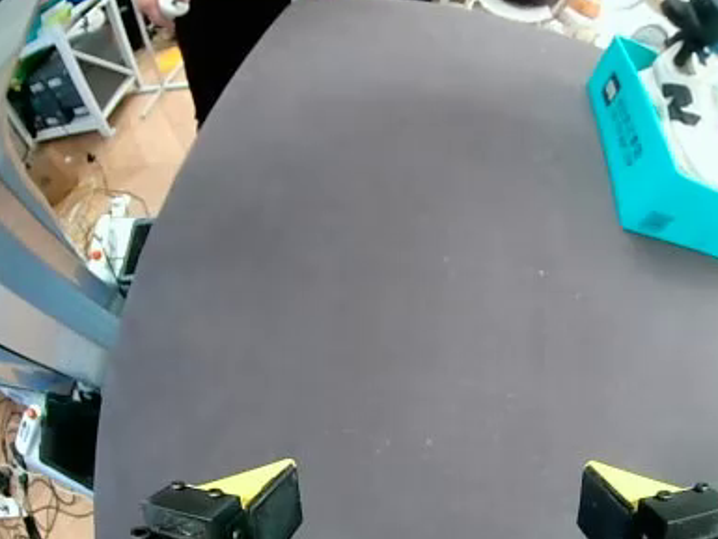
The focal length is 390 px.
depth difference (the spot at pixel (353, 110) farther than the spot at pixel (633, 271)): 13.1 cm
dist the spot at pixel (534, 429) to the spot at pixel (168, 77): 240.2 cm
distance from camera to the spot at pixel (534, 429): 35.5 cm
est. distance the spot at pixel (353, 110) to the spot at pixel (683, 321): 57.4 cm
